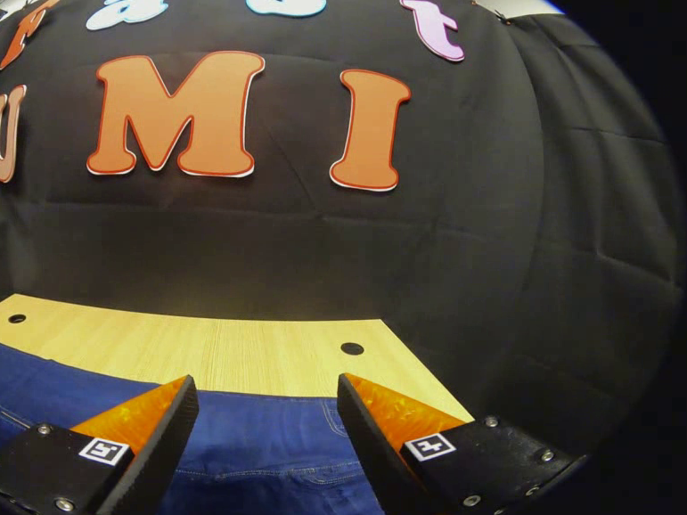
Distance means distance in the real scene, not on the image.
Q: The spot at 457,170 from the spot at 167,378, distance? Use a full sentence.
A: In the real scene, the spot at 457,170 and the spot at 167,378 are separated by 0.747 meters, point to point.
Q: How far is the spot at 380,204 away from the spot at 450,102? Use a full sentence.
A: The direct distance between the spot at 380,204 and the spot at 450,102 works out to 0.338 meters.
Q: Pick the farther one: the spot at 36,126 or the spot at 45,313. Use a full sentence.
A: Between the spot at 36,126 and the spot at 45,313, the more distant from the lens is the spot at 45,313.
Q: In terms of depth, which comes first from the camera: the spot at 380,204 or the spot at 167,378? Use a full sentence.
A: Between the spot at 380,204 and the spot at 167,378, the one more in the foreground is the spot at 167,378.
Q: How much greater is the camera distance to the spot at 450,102 than to the spot at 263,131? Use a full sentence.
A: Compared with the spot at 263,131, the spot at 450,102 is farther from the lens by 0.099 meters.
Q: Between the spot at 45,313 and the spot at 263,131, how far is it? Use a full sentence.
A: The straight-line distance between the spot at 263,131 and the spot at 45,313 is 0.679 meters.
